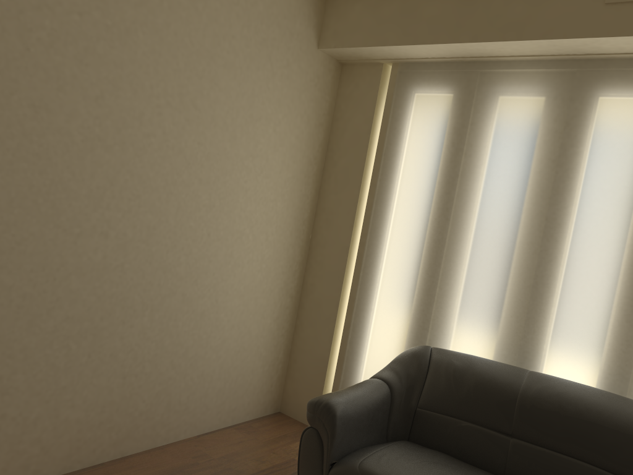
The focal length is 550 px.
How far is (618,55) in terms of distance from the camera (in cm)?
284

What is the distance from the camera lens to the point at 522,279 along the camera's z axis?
3.08 meters

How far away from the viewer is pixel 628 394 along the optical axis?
2.74 meters

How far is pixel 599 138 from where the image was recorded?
2.89 meters

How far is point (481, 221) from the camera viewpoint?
10.7ft

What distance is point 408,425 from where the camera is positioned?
2959mm

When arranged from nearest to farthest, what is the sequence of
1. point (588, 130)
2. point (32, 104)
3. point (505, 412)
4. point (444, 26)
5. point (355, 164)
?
point (32, 104) < point (505, 412) < point (588, 130) < point (444, 26) < point (355, 164)

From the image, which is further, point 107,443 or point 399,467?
point 107,443

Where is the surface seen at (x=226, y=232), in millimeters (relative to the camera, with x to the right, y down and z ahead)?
(-549, -28, 3348)

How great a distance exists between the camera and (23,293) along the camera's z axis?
96.0 inches

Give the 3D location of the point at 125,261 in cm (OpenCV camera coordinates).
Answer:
(-98, 13, 283)

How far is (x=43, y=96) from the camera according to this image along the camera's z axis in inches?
93.0

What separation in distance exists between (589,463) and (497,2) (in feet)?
7.74

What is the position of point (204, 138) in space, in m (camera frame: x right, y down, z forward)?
(-0.63, -0.56, 3.09)

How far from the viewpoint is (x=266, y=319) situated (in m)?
3.78

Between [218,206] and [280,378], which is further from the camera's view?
[280,378]

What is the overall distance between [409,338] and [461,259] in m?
0.60

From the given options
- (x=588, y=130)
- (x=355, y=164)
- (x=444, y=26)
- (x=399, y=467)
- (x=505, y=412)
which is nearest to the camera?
(x=399, y=467)

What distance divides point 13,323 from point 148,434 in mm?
1098

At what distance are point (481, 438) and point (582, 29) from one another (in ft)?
6.83

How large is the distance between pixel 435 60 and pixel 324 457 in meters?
2.44

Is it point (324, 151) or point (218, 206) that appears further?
point (324, 151)

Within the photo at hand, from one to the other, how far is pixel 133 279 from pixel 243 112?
1179mm
